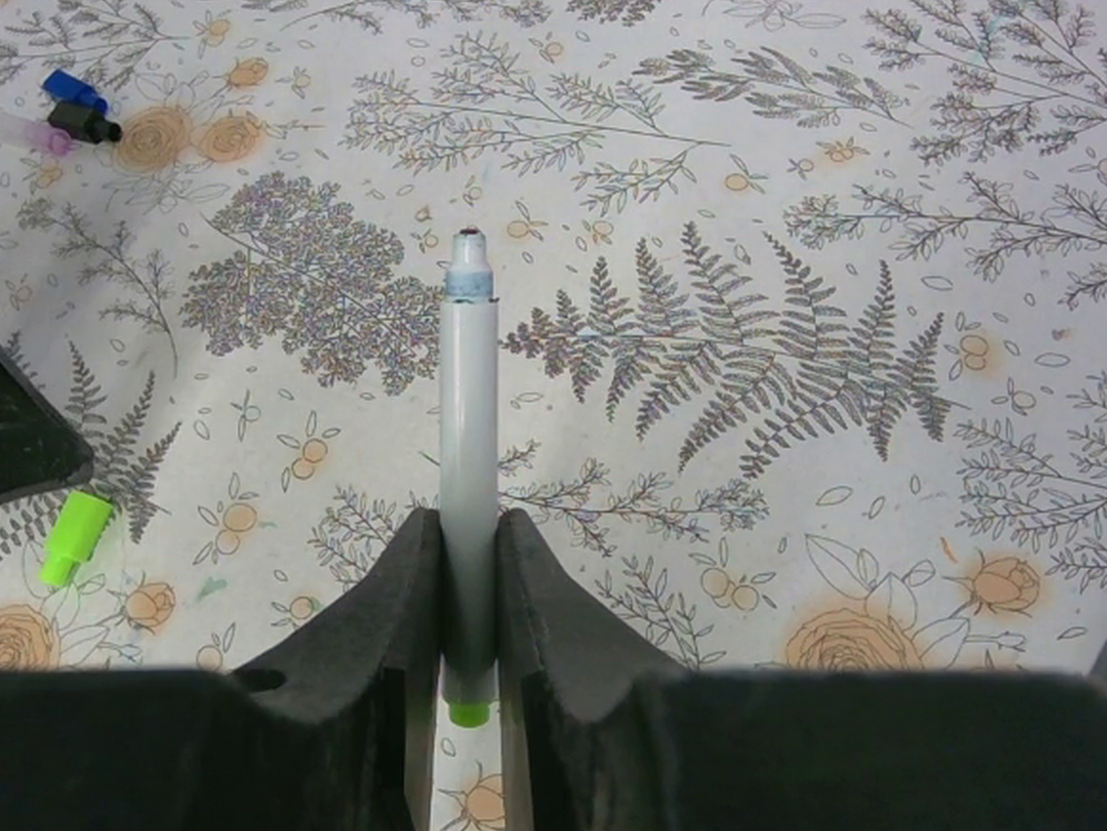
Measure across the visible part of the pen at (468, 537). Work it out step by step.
Real span ≈ 7.9 cm
Endpoints: (468, 229), (468, 725)
Apparent span = 725 − 229 = 496 px
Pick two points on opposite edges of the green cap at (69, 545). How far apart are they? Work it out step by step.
Real span ≈ 3.6 cm
Endpoints: (49, 586), (95, 494)
Apparent span = √((95 − 49)² + (586 − 494)²) = 103 px
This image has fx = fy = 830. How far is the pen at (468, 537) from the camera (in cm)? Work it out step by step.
Depth = focal length × real span ÷ apparent span = 830 × 7.9 ÷ 496 = 13.2 cm
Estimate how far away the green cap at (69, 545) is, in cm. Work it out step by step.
Depth = focal length × real span ÷ apparent span = 830 × 3.6 ÷ 103 = 29.0 cm
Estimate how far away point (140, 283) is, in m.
0.353
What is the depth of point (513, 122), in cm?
35.4
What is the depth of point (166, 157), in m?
0.378
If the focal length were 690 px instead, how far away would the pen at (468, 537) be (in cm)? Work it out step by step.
Depth = focal length × real span ÷ apparent span = 690 × 7.9 ÷ 496 = 11.0 cm
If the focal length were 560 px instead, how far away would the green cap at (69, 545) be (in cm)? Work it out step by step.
Depth = focal length × real span ÷ apparent span = 560 × 3.6 ÷ 103 = 19.6 cm
